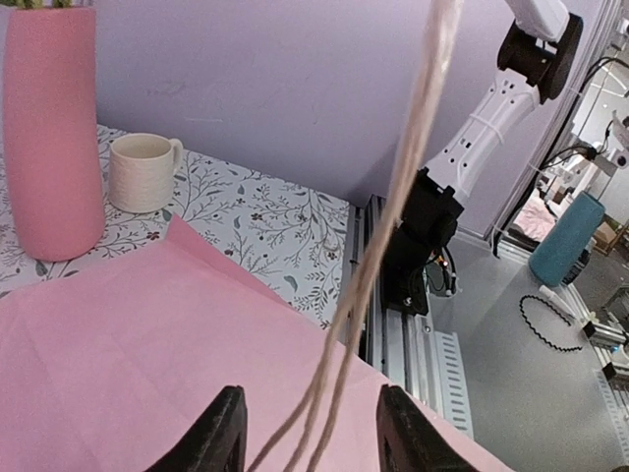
viewer distance to pixel (x=99, y=39): 56.5 centimetres
distance from camera to pixel (x=480, y=231): 68.5 centimetres
farther target (pixel (x=142, y=424), pixel (x=165, y=256)): pixel (x=165, y=256)
more remote of pixel (x=358, y=257) and pixel (x=225, y=113): pixel (x=225, y=113)
point-to-point distance pixel (x=165, y=256)–pixel (x=99, y=39): 58.0 centimetres
spatial distance pixel (x=358, y=257) to pixel (x=142, y=424): 36.8 centimetres
direct distance pixel (x=225, y=113)–pixel (x=480, y=231): 60.3 centimetres
